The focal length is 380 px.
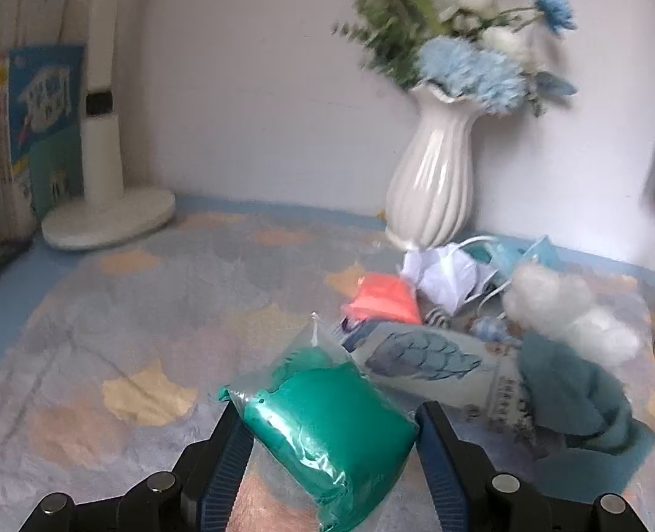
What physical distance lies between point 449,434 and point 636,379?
287 mm

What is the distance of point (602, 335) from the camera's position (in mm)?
163

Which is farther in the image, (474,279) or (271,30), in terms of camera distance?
(271,30)

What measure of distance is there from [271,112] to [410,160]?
0.175 metres

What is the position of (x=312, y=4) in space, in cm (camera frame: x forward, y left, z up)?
(35.8, 1.8, 29.9)

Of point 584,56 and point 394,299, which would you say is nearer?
point 394,299

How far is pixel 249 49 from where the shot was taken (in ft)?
1.250

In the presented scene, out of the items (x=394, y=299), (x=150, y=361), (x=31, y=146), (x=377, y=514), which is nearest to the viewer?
(x=377, y=514)

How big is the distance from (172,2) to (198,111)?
5.87 inches

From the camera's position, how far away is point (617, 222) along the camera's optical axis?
1.605 feet

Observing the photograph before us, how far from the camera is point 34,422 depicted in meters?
0.142

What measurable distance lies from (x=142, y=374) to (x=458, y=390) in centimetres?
16.6

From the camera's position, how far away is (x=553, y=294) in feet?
0.578

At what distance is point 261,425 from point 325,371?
2.4 cm

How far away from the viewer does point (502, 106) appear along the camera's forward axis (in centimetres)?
29.5

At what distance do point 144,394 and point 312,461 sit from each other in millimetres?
130

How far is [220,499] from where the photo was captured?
0.072 m

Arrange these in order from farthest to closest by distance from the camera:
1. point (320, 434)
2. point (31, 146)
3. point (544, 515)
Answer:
point (31, 146) → point (320, 434) → point (544, 515)

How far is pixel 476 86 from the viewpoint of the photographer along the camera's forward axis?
286 mm

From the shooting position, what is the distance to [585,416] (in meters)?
0.131

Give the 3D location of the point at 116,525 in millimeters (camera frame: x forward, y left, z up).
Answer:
(56, 45, -52)

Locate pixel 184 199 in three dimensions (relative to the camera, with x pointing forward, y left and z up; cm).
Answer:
(43.5, 17.3, 8.4)

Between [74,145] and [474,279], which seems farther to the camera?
[74,145]
